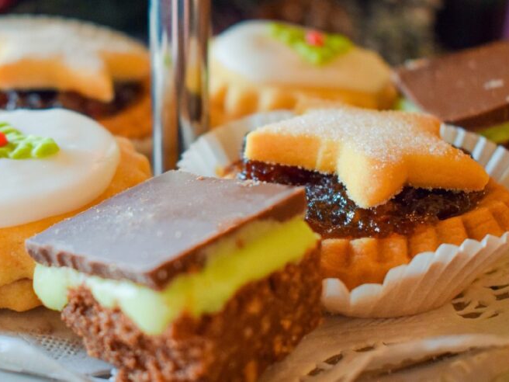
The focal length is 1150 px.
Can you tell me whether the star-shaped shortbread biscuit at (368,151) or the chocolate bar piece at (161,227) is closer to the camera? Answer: the chocolate bar piece
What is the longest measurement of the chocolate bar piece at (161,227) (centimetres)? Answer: 5.4 cm
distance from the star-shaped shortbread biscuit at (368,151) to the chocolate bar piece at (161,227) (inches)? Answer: 2.3 in
